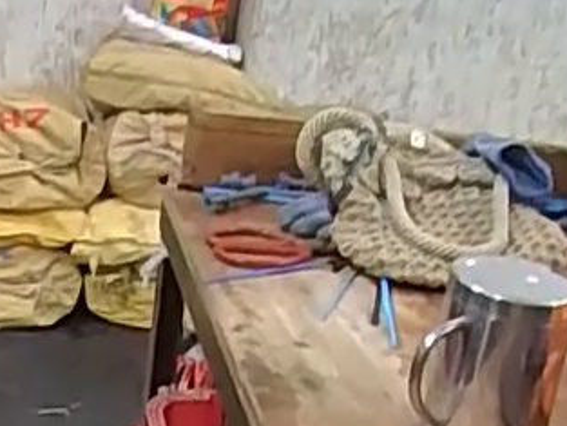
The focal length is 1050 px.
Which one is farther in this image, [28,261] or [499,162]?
[28,261]

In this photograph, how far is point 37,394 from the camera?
85.23 inches

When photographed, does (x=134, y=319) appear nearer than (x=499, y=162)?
No

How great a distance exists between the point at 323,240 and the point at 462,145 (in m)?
0.20

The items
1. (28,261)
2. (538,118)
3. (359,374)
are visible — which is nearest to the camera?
(359,374)

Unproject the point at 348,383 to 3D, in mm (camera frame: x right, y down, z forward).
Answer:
(46, 121, 751)

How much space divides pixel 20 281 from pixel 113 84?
1.547 feet

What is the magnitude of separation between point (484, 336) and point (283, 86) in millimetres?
1979

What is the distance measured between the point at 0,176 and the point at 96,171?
0.20m

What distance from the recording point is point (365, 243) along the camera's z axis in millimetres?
938

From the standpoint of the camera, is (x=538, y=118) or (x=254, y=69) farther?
(x=538, y=118)

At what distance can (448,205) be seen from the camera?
40.49 inches

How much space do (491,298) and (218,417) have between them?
0.53 metres

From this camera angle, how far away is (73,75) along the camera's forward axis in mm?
2716

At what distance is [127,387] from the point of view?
2061mm

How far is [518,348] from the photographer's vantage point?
2.132 feet

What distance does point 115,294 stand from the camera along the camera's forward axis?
2.27 metres

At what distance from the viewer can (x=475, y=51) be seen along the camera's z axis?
2.56 meters

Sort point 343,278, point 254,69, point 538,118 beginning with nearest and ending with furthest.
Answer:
1. point 343,278
2. point 254,69
3. point 538,118

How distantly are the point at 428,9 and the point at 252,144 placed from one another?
148.6cm

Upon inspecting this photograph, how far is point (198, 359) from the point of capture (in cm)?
125.0

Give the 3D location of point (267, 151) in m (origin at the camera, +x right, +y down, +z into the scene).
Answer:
(-0.017, -0.065, 1.116)

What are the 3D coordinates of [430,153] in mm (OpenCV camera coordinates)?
(147, -60, 1064)
